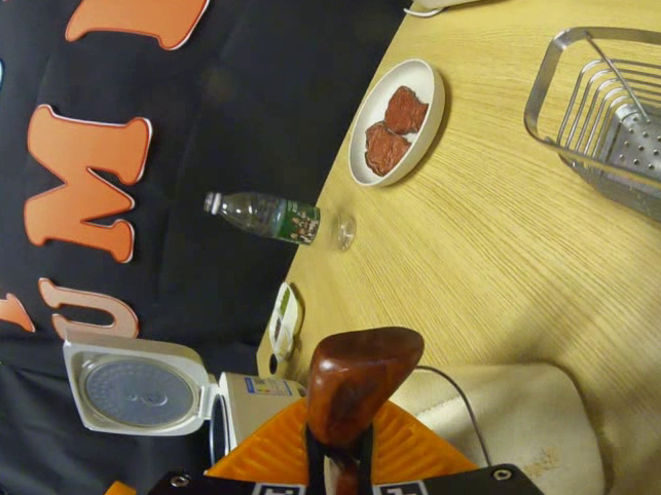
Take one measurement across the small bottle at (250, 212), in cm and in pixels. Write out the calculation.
True span ≈ 15.7 cm
Edge pixels: (205, 202), (318, 227)
Apparent span = √((318 − 205)² + (227 − 202)²) = 116 px
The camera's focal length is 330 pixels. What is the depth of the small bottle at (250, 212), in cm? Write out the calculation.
Depth = focal length × true span ÷ apparent span = 330 × 15.7 ÷ 116 = 44.7 cm
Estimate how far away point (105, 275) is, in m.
0.642
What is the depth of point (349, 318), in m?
0.447
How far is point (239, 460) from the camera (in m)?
0.080
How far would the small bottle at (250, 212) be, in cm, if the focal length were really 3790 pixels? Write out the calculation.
Depth = focal length × true span ÷ apparent span = 3790 × 15.7 ÷ 116 = 513.0 cm
